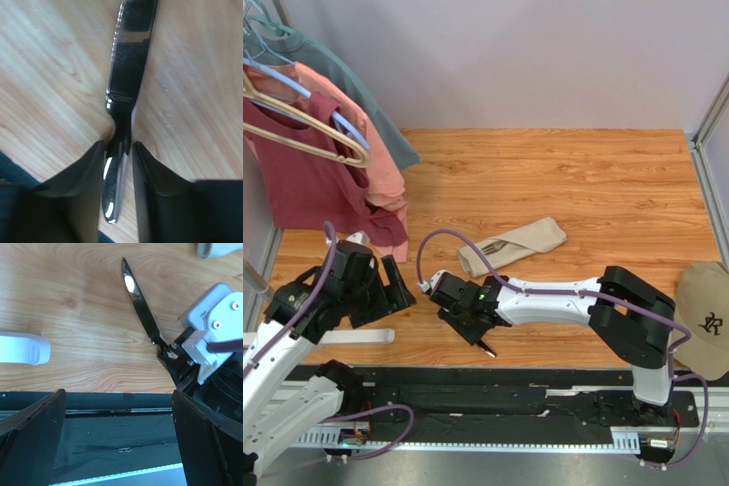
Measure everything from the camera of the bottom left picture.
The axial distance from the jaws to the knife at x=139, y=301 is 16.6 centimetres.
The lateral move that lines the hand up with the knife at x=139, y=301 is 2.4 centimetres to the right.
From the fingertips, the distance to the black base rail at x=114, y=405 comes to 20.4 centimetres.
